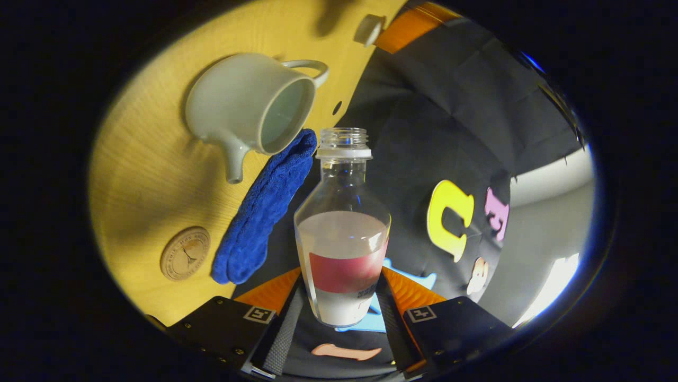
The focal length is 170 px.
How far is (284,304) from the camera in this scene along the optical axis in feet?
0.249

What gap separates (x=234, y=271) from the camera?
20.4 centimetres

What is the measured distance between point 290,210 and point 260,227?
22.5cm

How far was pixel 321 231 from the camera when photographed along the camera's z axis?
0.080 m

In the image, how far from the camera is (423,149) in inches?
22.90

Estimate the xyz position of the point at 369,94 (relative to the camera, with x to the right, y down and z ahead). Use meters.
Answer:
(0.113, -0.443, 0.533)

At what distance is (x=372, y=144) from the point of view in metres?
0.591

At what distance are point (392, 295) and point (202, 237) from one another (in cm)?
19.5

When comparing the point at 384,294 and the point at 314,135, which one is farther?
the point at 314,135

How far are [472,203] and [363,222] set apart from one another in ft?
2.650

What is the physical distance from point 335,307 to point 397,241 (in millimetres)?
470

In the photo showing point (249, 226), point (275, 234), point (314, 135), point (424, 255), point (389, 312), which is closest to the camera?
point (389, 312)

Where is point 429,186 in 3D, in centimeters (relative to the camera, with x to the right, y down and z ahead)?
(36.1, -4.4, 61.5)

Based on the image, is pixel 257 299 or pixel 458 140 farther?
pixel 458 140

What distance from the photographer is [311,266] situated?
3.45 inches

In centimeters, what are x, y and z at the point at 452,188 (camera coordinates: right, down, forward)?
(47.1, -3.8, 60.2)

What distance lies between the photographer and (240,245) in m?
0.216

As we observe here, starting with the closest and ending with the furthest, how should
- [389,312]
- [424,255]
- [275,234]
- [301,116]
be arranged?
1. [389,312]
2. [301,116]
3. [275,234]
4. [424,255]

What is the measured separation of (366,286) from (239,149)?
117 millimetres

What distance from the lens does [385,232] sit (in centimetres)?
8.9

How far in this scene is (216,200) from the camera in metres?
0.150

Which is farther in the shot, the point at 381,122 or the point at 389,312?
the point at 381,122

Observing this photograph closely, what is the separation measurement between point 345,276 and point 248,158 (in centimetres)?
17.8
